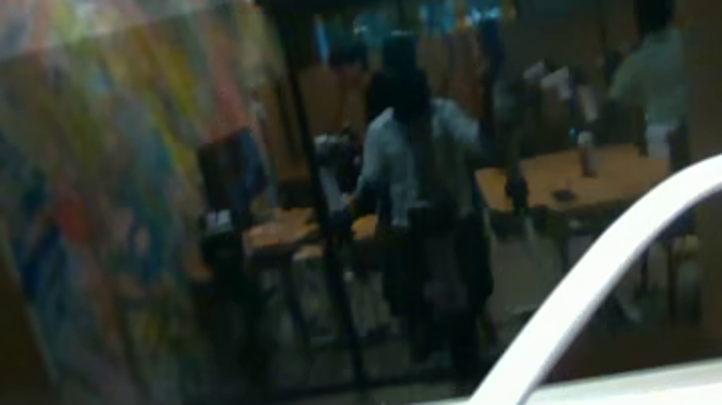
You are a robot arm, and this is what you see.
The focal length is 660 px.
Query: is the spot at 29,333 more distant from the lens than the spot at 575,5
Answer yes or no.
Result: yes
Query: Could you estimate how far the spot at 712,39 is from the camera?
Result: 0.582 metres
Query: Estimate the distance from the camera to the spot at 162,335.
Result: 0.683 metres
Query: Any idea how far the spot at 91,279 is from the spot at 162,335?
Result: 0.094 metres
Query: If I'm looking through this camera, how far away is the spot at 610,361?
Result: 0.665 metres
Query: What's the camera depth reading for the spot at 434,184?
Result: 0.626 metres
